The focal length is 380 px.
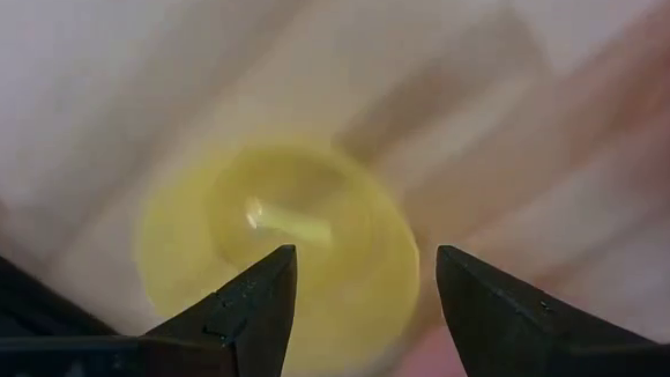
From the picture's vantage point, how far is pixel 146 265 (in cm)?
21.0

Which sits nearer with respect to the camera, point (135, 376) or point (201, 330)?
point (135, 376)

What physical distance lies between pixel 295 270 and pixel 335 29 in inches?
4.19

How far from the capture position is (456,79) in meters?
0.166

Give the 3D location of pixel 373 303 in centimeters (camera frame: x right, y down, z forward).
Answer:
(2.2, 6.7, 21.6)

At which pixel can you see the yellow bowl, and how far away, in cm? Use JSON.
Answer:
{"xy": [348, 290], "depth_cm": 21.0}

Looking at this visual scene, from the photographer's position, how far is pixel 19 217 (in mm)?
200

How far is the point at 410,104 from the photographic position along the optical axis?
17.1 cm

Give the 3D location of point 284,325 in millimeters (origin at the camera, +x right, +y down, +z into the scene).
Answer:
(-12, 33, 89)

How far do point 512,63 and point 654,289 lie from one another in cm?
16.1

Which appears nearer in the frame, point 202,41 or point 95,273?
point 202,41

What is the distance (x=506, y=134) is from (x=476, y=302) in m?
0.118

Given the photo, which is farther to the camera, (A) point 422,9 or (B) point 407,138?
(B) point 407,138

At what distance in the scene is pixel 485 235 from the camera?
19.8 centimetres

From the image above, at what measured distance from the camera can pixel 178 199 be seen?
0.192 meters

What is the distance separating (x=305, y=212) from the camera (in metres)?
0.190

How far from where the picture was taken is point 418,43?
0.160 m

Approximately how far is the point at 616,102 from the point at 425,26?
94 mm
